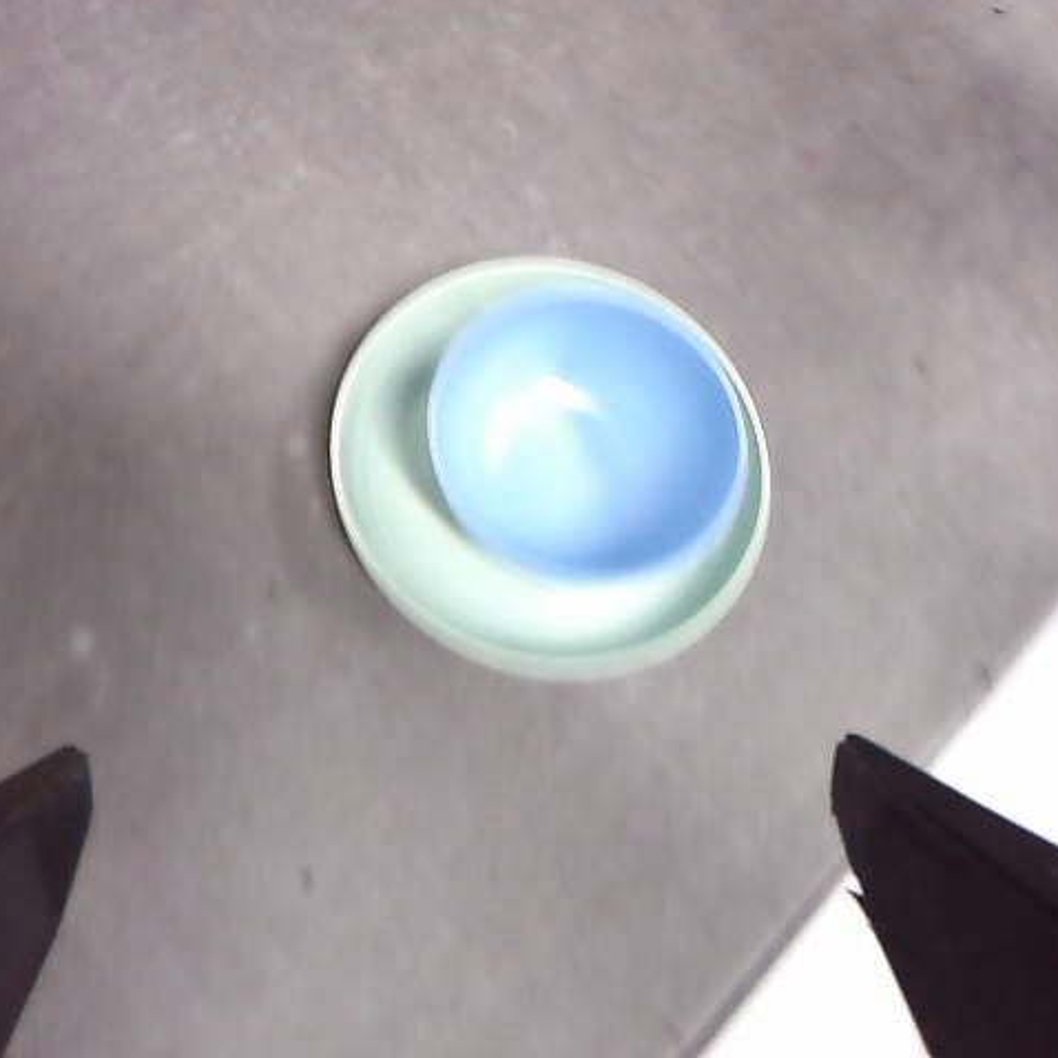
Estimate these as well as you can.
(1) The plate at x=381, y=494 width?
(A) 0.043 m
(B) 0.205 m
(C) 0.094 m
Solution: (B) 0.205 m
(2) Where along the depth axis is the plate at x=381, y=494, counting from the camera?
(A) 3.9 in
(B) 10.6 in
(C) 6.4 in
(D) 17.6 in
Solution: (D) 17.6 in
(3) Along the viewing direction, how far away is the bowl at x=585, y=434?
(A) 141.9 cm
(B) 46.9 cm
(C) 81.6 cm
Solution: (B) 46.9 cm
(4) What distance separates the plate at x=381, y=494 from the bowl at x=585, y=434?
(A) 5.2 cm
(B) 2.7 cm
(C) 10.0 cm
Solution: (C) 10.0 cm
